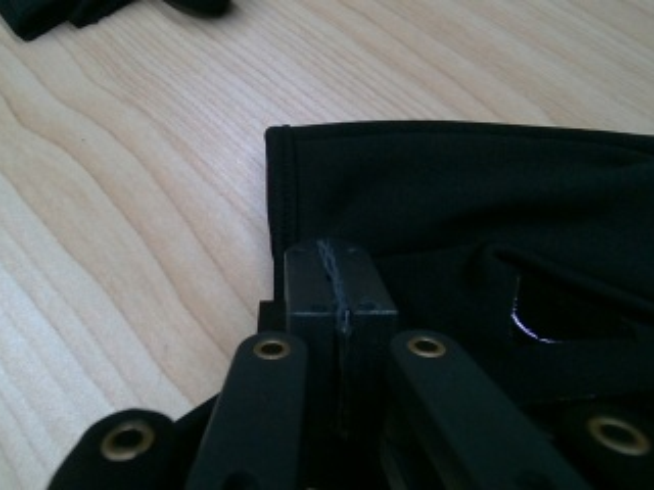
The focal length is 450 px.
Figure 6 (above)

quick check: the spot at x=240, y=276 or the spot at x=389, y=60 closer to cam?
the spot at x=240, y=276
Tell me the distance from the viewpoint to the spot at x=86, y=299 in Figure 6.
113 mm
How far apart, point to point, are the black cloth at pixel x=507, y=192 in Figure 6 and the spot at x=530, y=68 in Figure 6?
74 mm
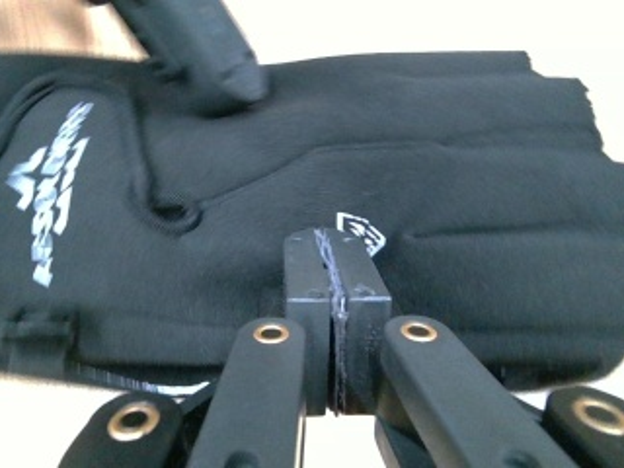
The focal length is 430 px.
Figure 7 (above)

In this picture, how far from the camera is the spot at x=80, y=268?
94 mm
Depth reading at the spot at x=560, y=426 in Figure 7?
57 mm
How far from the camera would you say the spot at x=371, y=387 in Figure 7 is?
81 mm
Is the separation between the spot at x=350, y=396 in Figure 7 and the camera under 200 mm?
yep
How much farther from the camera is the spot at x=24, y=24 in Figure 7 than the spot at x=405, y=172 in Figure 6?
49 mm
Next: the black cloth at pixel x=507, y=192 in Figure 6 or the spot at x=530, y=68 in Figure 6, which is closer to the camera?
the black cloth at pixel x=507, y=192 in Figure 6
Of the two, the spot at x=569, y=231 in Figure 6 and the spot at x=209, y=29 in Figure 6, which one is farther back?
the spot at x=209, y=29 in Figure 6
